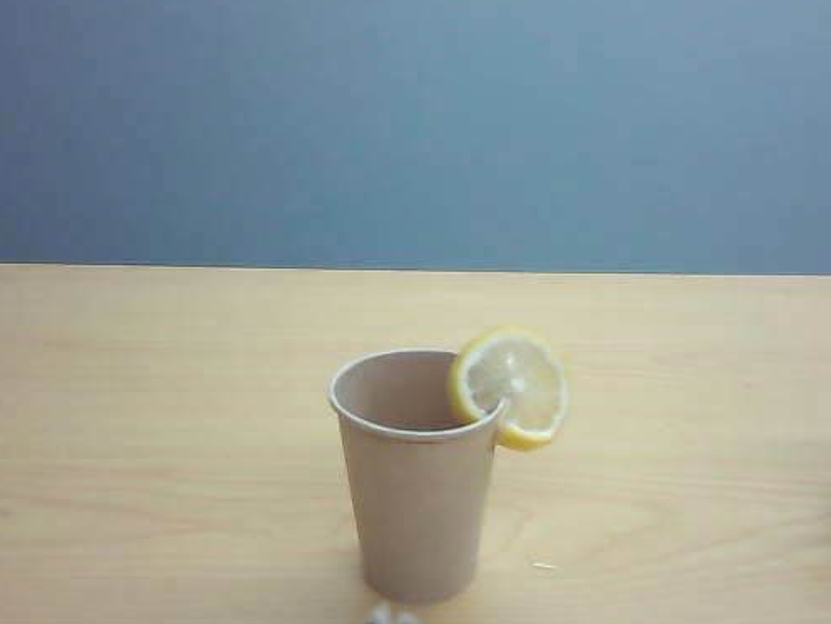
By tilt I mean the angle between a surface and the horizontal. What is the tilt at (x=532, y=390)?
53 degrees

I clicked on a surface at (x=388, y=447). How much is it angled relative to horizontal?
83 degrees

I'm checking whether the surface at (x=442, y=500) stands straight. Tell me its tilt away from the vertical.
9 degrees

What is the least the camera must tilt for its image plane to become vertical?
22 degrees

